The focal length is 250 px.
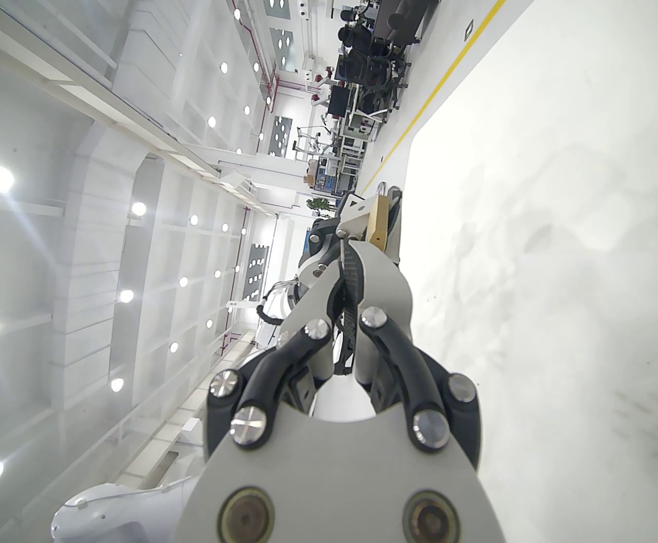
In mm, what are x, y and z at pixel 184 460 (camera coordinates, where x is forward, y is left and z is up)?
(4280, 2799, -3843)

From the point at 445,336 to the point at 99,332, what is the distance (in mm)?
4328

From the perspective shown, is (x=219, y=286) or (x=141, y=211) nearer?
(x=141, y=211)

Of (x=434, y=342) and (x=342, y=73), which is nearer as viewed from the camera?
(x=434, y=342)

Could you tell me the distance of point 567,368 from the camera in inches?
6.20

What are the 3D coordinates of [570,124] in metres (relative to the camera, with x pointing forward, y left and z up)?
(0.183, -0.191, 0.107)

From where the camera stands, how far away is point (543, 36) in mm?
215

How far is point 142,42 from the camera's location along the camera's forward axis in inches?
114.88

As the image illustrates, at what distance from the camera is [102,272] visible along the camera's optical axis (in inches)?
115.60

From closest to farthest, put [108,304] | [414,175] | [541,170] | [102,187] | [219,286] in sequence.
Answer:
[541,170], [414,175], [102,187], [108,304], [219,286]

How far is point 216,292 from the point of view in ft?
19.368

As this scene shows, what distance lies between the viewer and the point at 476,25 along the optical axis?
173.1 centimetres

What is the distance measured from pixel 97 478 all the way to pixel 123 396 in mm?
1246

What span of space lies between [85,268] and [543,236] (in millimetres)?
4011

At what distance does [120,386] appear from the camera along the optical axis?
11.536 ft

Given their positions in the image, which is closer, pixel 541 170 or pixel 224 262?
pixel 541 170

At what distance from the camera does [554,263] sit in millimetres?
183

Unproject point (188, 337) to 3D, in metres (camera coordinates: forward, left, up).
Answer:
(5.197, 3.142, -1.734)

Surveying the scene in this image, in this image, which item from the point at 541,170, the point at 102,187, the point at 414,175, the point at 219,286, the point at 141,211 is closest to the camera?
the point at 541,170

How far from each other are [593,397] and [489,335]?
0.106m

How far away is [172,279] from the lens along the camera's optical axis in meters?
4.395

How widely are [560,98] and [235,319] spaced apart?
7402mm

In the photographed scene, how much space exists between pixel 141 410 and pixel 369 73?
6.777m
